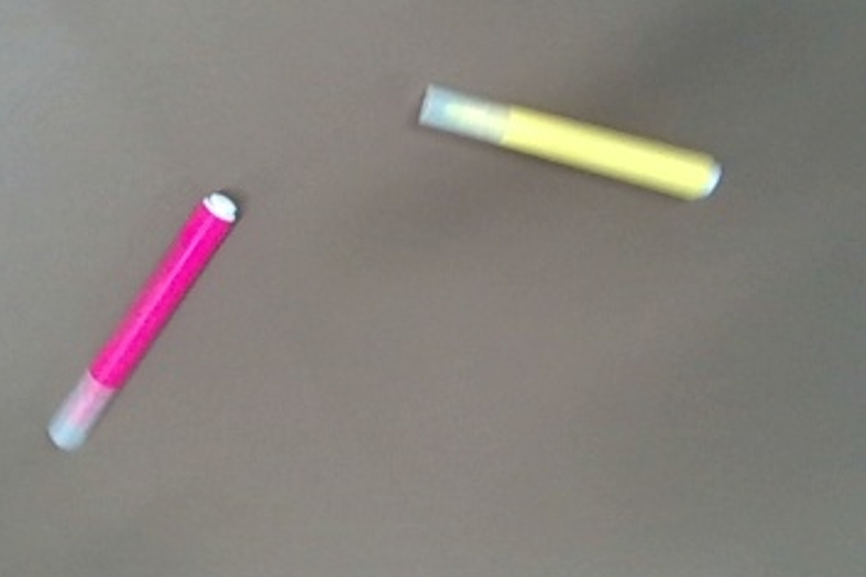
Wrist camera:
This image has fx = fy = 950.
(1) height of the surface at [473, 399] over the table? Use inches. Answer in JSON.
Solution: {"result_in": 0.0}
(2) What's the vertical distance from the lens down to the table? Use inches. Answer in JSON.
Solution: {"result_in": 15.6}
